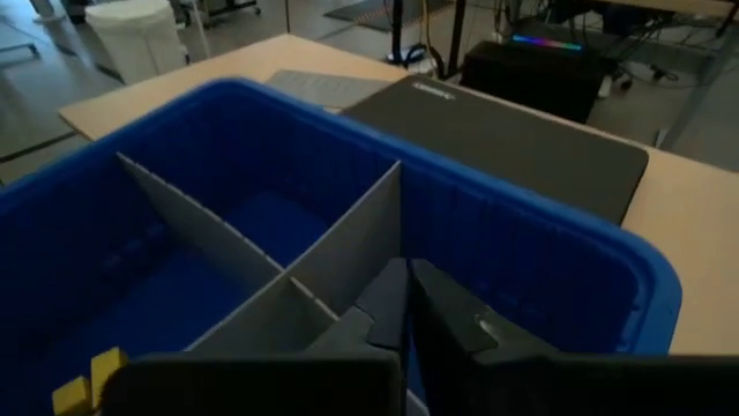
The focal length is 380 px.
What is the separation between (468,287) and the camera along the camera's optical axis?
444mm

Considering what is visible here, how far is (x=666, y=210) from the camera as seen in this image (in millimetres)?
620

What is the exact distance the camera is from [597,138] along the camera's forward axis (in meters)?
0.748

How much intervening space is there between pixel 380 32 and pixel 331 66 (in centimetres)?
264.8

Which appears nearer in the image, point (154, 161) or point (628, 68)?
point (154, 161)

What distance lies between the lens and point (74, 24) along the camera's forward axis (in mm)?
3842

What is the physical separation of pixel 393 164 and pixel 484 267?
0.150 metres

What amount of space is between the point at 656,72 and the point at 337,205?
2.095 meters

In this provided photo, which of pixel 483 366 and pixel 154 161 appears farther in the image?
pixel 154 161

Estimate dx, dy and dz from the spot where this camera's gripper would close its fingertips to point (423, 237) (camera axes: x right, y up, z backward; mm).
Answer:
(50, -14, -332)

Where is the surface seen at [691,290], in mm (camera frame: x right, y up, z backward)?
(437, -111, -508)

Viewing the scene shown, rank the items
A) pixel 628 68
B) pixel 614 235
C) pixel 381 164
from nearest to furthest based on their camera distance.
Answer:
pixel 614 235 < pixel 381 164 < pixel 628 68

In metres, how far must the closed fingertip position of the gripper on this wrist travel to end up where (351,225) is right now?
0.249

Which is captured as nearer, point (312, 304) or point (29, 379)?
point (312, 304)

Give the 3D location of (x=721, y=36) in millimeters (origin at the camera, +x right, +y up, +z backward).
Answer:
(1497, 743, -1595)

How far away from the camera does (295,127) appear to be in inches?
18.93

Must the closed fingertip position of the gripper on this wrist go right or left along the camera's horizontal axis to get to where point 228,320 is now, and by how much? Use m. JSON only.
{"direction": "left", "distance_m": 0.116}

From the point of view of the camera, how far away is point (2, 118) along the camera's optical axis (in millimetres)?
2439

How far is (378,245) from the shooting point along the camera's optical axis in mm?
424

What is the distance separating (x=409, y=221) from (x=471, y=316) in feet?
1.215

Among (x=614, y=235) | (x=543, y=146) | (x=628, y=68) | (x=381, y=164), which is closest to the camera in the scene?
(x=614, y=235)

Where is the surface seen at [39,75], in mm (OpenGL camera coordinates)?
(-2626, 1060, -2933)

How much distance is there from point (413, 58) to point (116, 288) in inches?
98.92

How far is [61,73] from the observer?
2.973m

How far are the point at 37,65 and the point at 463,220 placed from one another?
4126 mm

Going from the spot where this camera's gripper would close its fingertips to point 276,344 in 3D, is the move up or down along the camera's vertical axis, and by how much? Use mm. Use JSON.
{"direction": "down", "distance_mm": 102}

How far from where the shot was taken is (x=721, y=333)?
0.464 metres
